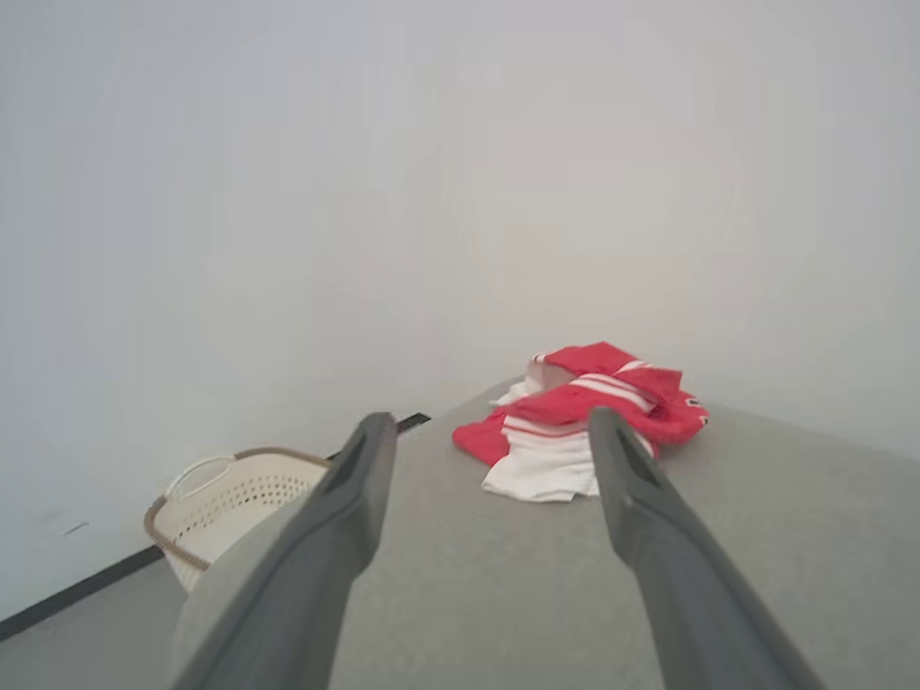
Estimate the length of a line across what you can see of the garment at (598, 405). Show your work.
Physical size: about 16.6 cm
Edges: (489, 471), (660, 368)
Apparent size = sqrt((660 - 489)^2 + (471 - 368)^2) = 200 px
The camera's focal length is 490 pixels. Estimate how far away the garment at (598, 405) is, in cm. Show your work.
Depth = focal length * physical size / apparent size = 490 * 16.6 / 200 = 40.7 cm
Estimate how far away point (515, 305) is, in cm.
86.6
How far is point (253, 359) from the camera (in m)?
0.798
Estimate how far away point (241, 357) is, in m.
0.783
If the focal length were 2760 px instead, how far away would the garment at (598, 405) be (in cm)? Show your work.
Depth = focal length * physical size / apparent size = 2760 * 16.6 / 200 = 229.1 cm
